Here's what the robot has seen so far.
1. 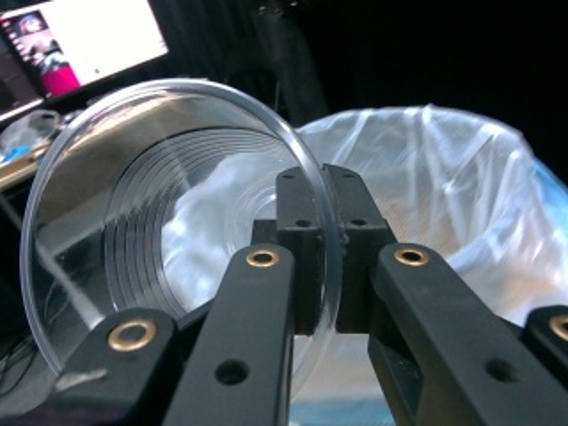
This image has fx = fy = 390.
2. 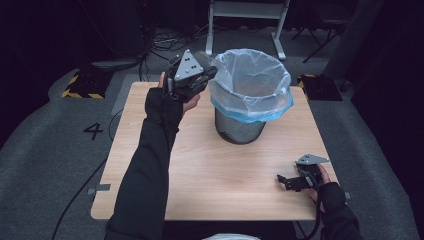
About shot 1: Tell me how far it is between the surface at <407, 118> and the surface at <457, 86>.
about 980 mm

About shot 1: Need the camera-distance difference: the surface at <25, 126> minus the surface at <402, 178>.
about 1026 mm

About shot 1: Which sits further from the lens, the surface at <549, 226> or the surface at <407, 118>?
the surface at <407, 118>

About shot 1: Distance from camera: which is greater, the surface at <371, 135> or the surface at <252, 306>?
the surface at <371, 135>

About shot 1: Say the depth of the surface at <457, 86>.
about 1158 mm

